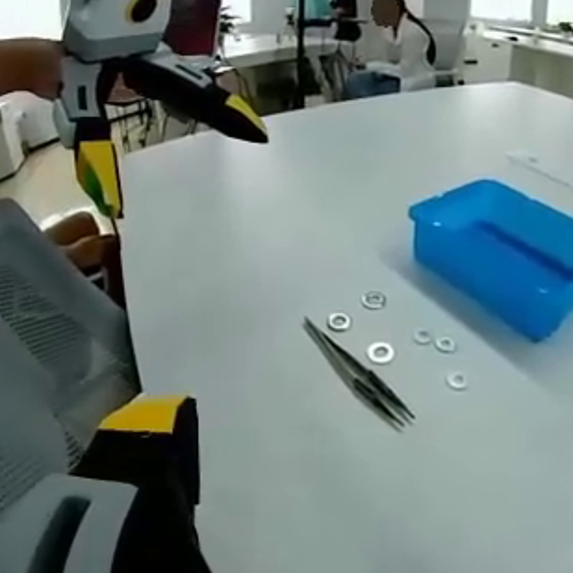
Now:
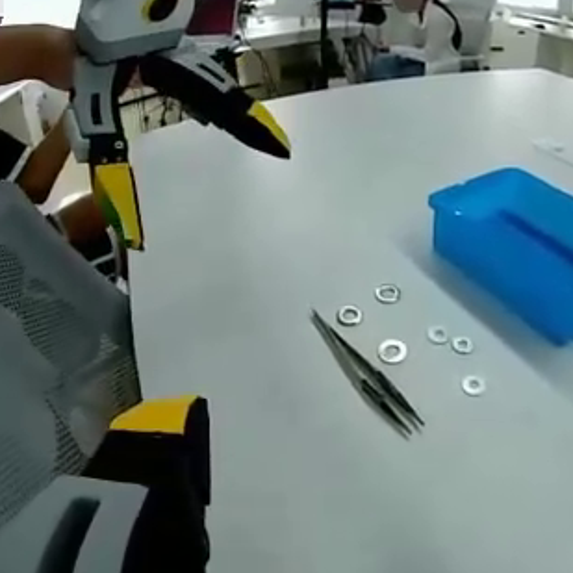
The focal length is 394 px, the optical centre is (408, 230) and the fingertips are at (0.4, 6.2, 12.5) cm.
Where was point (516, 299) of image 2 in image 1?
[494, 301]
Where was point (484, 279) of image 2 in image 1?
[464, 283]
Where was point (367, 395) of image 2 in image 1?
[360, 392]
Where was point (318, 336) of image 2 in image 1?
[310, 341]
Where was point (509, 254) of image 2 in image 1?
[486, 261]
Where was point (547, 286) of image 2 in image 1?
[522, 287]
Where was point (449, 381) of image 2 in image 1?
[435, 377]
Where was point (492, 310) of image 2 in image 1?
[471, 312]
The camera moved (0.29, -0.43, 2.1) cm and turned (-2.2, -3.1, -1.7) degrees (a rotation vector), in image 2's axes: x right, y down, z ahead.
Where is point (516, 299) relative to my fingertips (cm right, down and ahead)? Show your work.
Match in image 1: (494, 301)
Lens distortion: small
Corrected for the turn = (494, 301) rotated by (2.2, 3.1, 1.7) degrees = (514, 289)
Disparity in y = 289 - 299 = -10 px
Pixels from centre = 289 - 230 = 59 px
Depth = (focal length · move down - pixels from centre · move ahead) / disparity = (394 · (-0.43) - 59 · 2.1) / (-10) = (-169.42 - 123.9) / (-10) = -293.32 / (-10) = 29.3 cm
Right of the camera ≈ 8.4 cm
Down from the camera ≈ 5.4 cm
From the fingertips = (right, down, depth) - fingertips = (8.4, 5.4, 29.3) - (0.4, 6.2, 12.5) = (8.0, -0.8, 16.8) cm
Between the fingers? no
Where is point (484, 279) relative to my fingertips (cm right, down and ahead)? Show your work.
Match in image 1: (464, 283)
Lens distortion: small
Corrected for the turn = (464, 283) rotated by (2.2, 3.1, 1.7) degrees = (484, 270)
Disparity in y = 270 - 279 = -9 px, too small to triangulate
Depth by eye ≈ 31.6 cm
Right of the camera ≈ 6.3 cm
Down from the camera ≈ 4.0 cm
From the fingertips = (right, down, depth) - fingertips = (6.3, 4.0, 31.6) - (0.4, 6.2, 12.5) = (5.9, -2.2, 19.1) cm
Between the fingers? no
